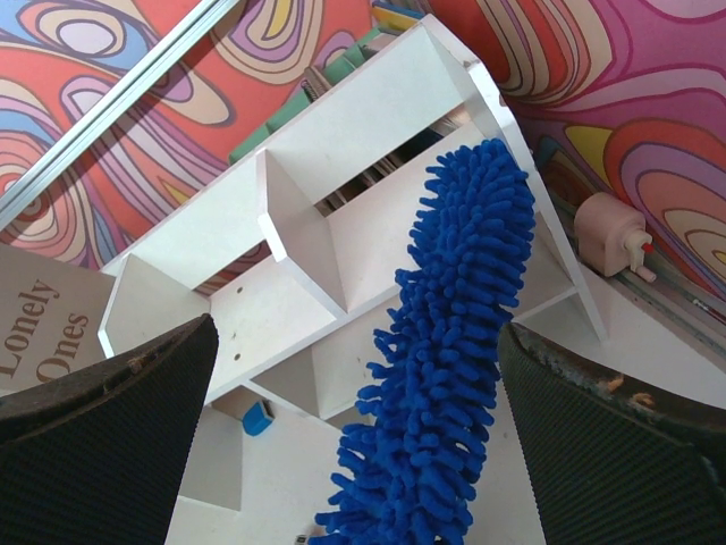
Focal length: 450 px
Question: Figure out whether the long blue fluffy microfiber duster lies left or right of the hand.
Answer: Right.

